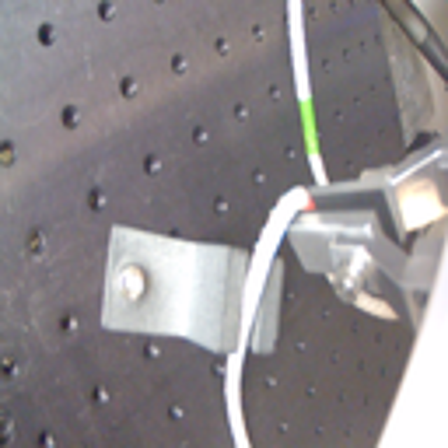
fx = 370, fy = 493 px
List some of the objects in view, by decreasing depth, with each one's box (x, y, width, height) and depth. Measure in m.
1. metal bracket: [102, 228, 182, 126]; 0.138 m
2. silver bolt: [116, 266, 31, 35]; 0.126 m

